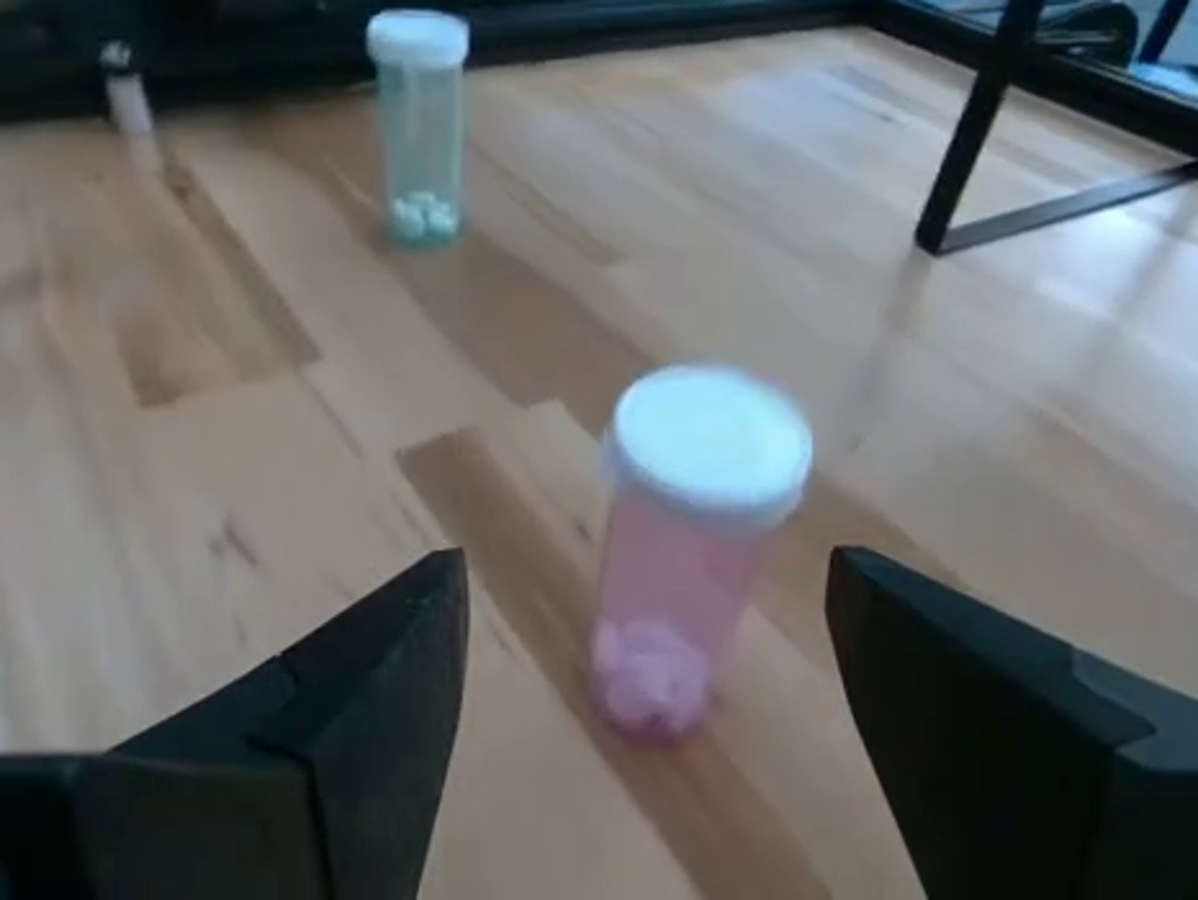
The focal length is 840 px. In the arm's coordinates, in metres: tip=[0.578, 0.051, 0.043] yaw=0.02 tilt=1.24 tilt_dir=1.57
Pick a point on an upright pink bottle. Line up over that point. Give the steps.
Upright pink bottle: pixel (682, 579)
Spot straight below the gripper: (662, 577)
Gap right in the picture ≈ 0.004 m
Gap up in the picture ≈ 0.004 m
Picture right, in the arm's axes = (cos(yaw), sin(yaw)) = (cos(0.02), sin(0.02)) = (1.000, 0.020)
Picture up, in the arm's axes = (-sin(yaw), cos(yaw)) = (-0.020, 1.000)
Move = gap right × picture right + gap up × picture up = 0.004 × (1.000, 0.020) + 0.004 × (-0.020, 1.000) = (0.004, 0.004) m
Goal = tip + move = (0.578, 0.051) + (0.004, 0.004) = (0.582, 0.055) m
Distance to move = √(0.004² + 0.004²) = 0.006 m
Lined up before moving (within 0.02 m)? 0.006 < 0.02, so yes
